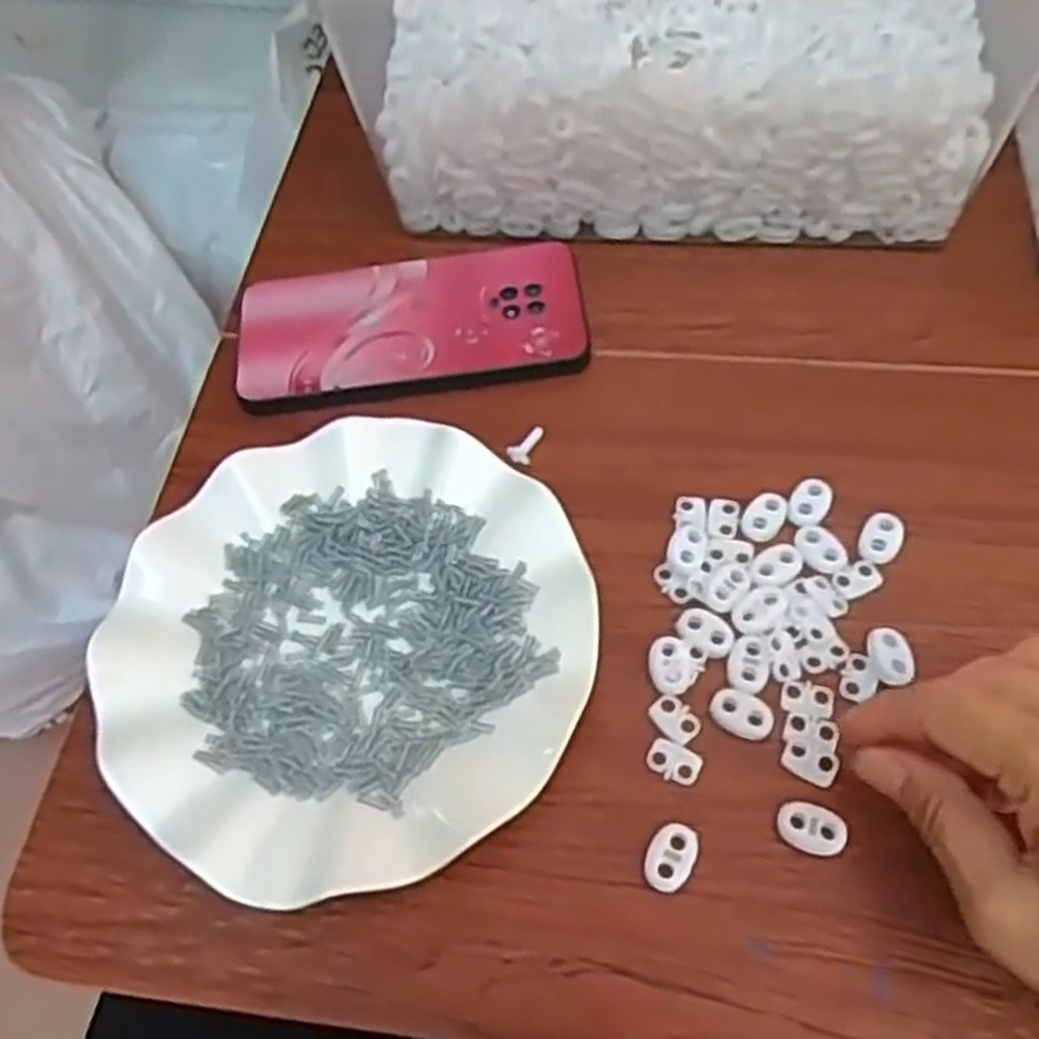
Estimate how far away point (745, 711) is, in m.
0.340
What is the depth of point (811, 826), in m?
0.320
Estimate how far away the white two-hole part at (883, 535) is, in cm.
37.4
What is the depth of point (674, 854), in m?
0.318
